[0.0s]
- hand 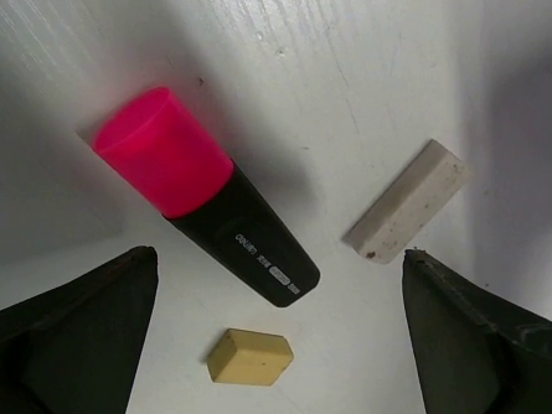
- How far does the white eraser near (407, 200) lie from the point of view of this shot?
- 7.4 in
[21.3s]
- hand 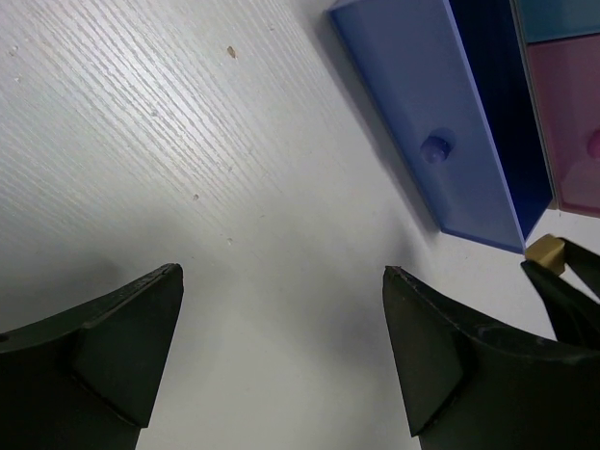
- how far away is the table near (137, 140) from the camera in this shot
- 7.2 in
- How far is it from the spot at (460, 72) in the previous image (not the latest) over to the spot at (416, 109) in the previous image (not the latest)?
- 0.8 in
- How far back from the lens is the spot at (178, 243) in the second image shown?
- 8.2 in
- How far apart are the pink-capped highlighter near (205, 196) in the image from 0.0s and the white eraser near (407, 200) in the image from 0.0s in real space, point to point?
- 3.3 in
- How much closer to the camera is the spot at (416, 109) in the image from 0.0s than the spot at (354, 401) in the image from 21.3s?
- 6.3 in
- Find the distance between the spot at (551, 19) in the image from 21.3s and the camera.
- 8.0 in
